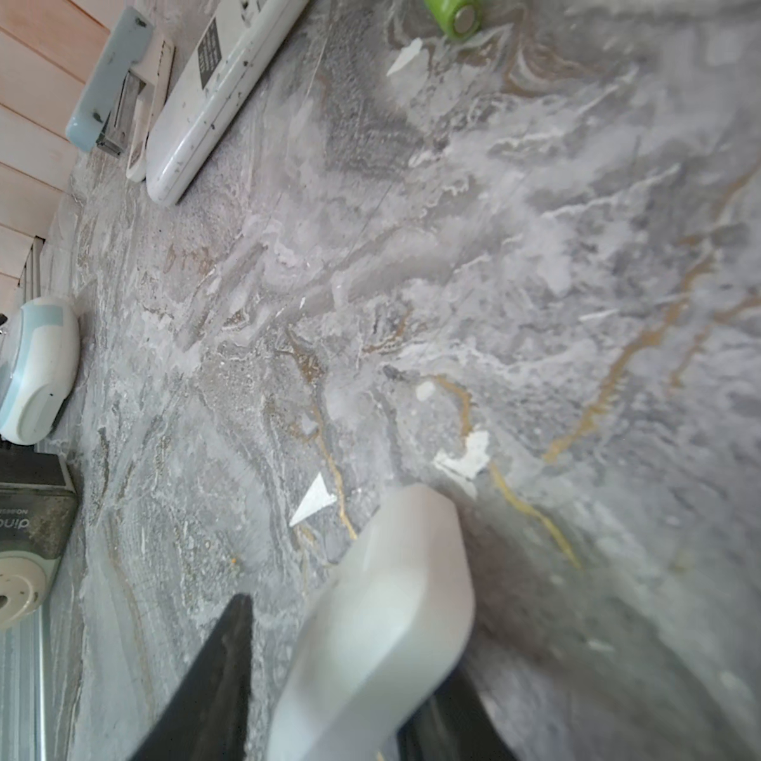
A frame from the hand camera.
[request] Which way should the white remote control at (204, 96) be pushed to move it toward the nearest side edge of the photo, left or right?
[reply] left
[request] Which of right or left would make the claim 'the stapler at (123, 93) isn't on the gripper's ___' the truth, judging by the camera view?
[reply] right
